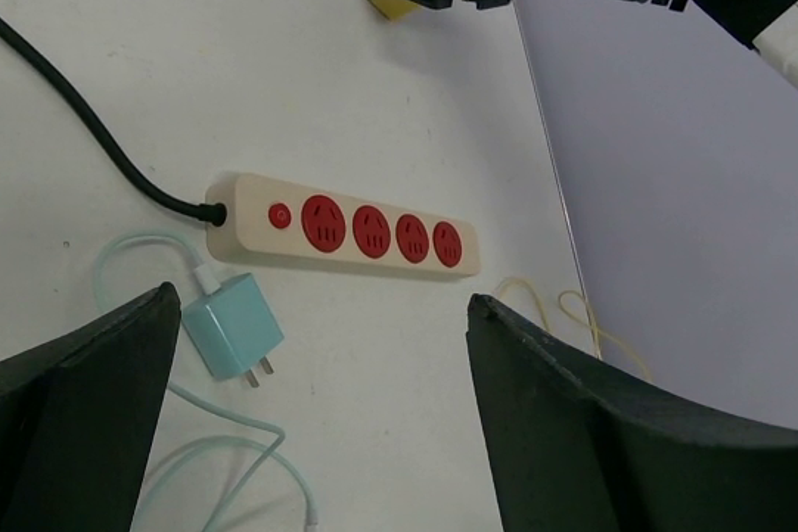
If you cut the picture in two and binned the half without the teal charger, which half, left or right, did you bin?
Answer: right
Would you disagree or agree that, from the camera's view, the teal charger is not on the gripper's right?
Answer: agree
